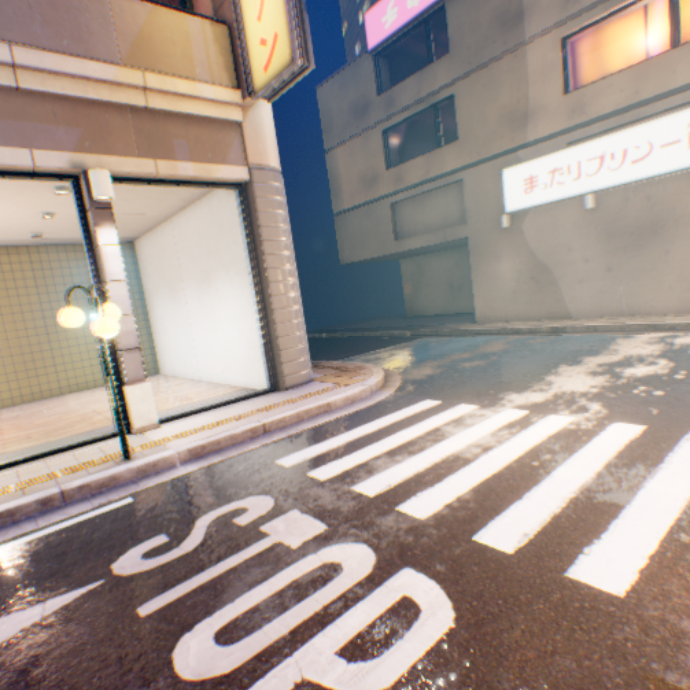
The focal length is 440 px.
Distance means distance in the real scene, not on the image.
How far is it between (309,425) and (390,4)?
17.8 meters

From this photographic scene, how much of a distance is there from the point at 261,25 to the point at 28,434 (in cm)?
859

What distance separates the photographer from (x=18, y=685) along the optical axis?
2588 mm

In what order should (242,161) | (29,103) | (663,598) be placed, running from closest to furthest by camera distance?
(663,598) → (29,103) → (242,161)

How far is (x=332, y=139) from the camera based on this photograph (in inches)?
840

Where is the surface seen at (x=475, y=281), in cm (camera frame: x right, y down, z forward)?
(496, -238, 1682)

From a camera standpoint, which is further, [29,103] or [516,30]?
[516,30]

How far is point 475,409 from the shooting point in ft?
22.3

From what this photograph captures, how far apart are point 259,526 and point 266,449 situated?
2.21m

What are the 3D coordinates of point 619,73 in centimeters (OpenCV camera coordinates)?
(756, -746, 1232)

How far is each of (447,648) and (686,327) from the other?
11552mm

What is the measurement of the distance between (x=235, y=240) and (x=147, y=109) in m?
2.81

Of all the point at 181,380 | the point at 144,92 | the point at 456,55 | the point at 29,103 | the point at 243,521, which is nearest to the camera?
the point at 243,521

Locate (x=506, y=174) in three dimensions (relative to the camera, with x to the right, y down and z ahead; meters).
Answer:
(5.45, -5.70, 14.96)

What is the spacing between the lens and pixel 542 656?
231 centimetres

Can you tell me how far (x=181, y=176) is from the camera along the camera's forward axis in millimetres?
7793

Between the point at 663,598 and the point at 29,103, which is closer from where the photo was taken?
the point at 663,598

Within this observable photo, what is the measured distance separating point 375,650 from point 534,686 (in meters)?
0.84

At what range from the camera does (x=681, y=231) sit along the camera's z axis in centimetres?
1187

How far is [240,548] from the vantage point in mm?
3769

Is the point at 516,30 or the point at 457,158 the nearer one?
the point at 516,30

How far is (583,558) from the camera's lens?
304 centimetres

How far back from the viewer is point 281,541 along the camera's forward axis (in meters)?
3.79
